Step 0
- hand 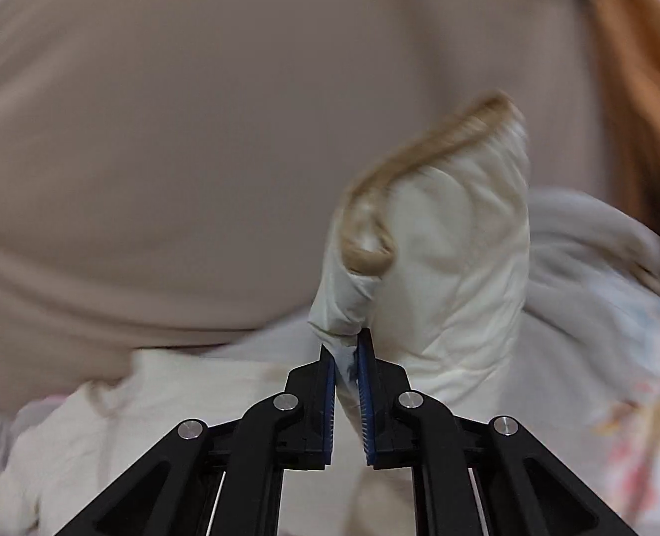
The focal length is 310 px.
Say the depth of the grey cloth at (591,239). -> 24.3 cm
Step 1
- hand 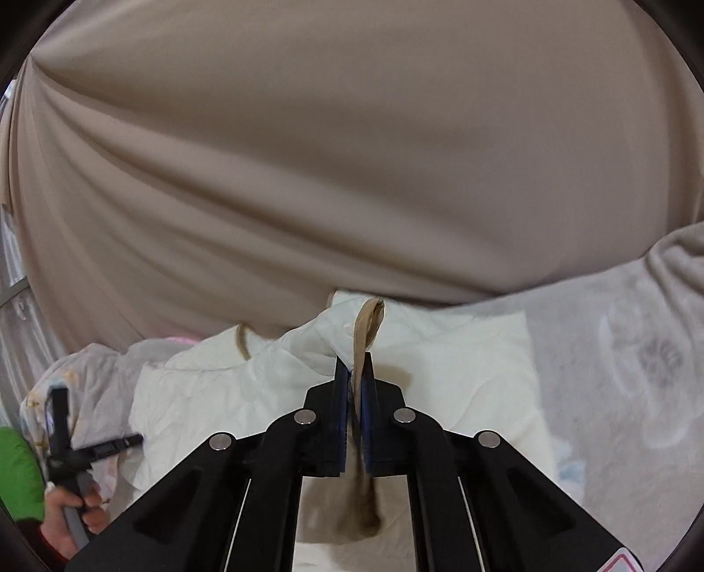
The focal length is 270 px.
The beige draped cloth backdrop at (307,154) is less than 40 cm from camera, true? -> Yes
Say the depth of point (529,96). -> 15.3 cm
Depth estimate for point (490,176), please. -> 20.9 cm
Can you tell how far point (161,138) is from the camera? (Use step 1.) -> 19.3 cm
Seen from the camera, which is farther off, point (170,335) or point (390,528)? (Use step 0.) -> Point (170,335)
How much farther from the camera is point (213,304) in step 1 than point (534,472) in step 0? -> 29.8 cm
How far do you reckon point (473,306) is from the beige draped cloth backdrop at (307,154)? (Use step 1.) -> 24.2 cm
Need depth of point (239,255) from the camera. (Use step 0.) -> 33.6 cm
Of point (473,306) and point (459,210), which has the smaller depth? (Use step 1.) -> Point (459,210)
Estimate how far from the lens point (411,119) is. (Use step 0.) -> 30.6 cm
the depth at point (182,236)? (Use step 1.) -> 26.8 cm
